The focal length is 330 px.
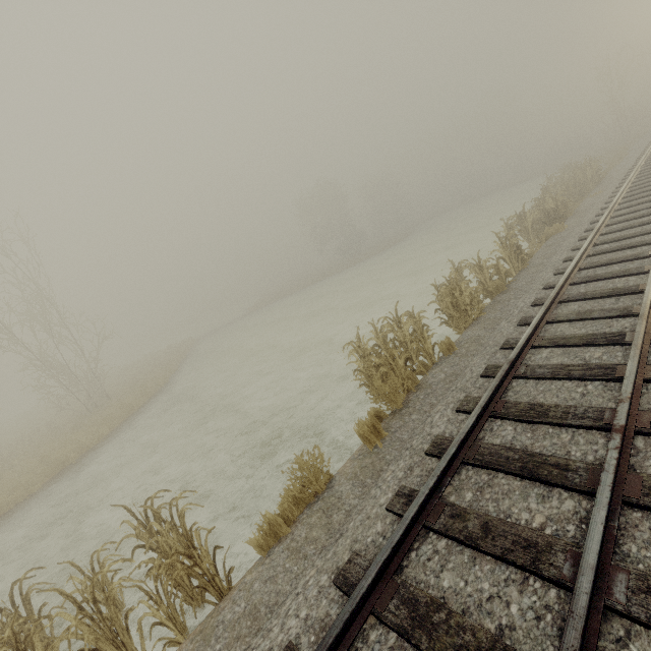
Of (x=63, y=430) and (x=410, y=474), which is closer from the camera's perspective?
(x=410, y=474)

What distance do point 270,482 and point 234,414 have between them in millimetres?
5138

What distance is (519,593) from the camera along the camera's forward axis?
2703mm

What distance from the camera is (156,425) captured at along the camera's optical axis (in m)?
14.5

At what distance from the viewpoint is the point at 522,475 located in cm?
363

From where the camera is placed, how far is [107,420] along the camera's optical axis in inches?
687

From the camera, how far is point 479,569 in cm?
300

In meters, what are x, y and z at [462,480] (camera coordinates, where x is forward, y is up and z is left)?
(3.97, -1.89, -1.67)

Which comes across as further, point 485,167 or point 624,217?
point 485,167

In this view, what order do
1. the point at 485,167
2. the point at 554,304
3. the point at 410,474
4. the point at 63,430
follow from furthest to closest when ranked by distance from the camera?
the point at 485,167 > the point at 63,430 > the point at 554,304 > the point at 410,474

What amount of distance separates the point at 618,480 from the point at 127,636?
19.7ft

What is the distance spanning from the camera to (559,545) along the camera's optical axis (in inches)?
112

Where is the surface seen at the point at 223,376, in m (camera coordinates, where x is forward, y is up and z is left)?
(17.73, -2.80, 5.57)

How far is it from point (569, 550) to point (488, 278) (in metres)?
9.24

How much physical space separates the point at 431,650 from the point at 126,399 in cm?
2195

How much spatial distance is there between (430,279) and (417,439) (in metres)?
15.0

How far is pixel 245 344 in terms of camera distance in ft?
79.6

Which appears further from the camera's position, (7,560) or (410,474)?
(7,560)

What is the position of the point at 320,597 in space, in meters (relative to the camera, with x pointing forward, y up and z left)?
(3.38, -2.83, 0.05)

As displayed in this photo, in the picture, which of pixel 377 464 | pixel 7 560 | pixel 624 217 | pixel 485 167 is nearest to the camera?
pixel 377 464

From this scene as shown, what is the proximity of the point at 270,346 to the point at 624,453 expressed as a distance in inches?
709

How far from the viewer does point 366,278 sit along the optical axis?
29531mm
